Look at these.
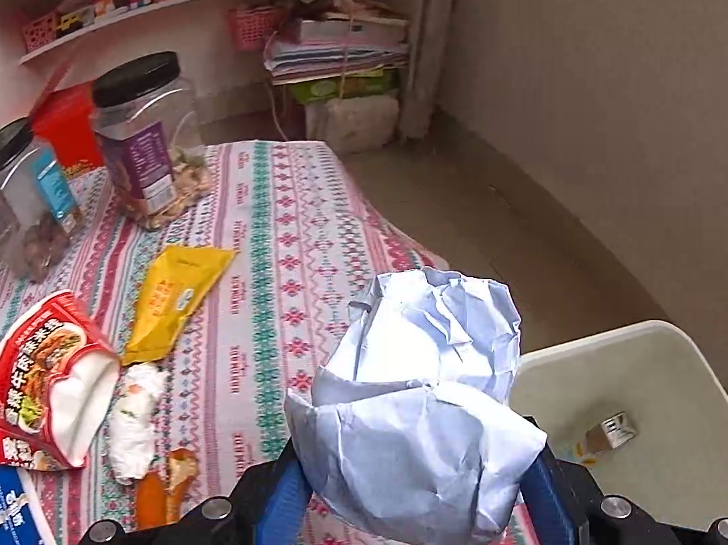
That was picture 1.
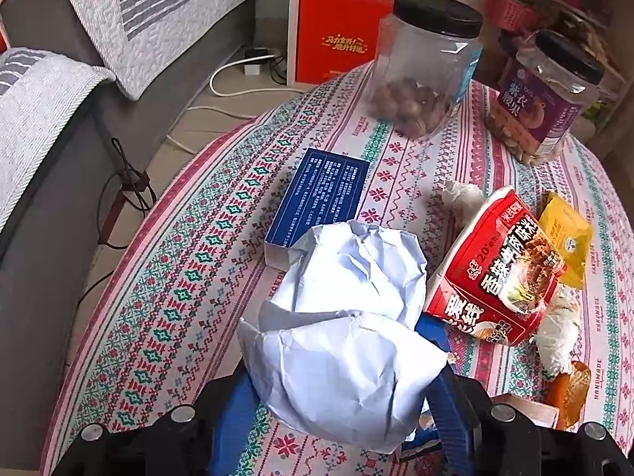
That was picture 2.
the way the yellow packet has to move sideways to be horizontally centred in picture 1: right.
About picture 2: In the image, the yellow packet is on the right.
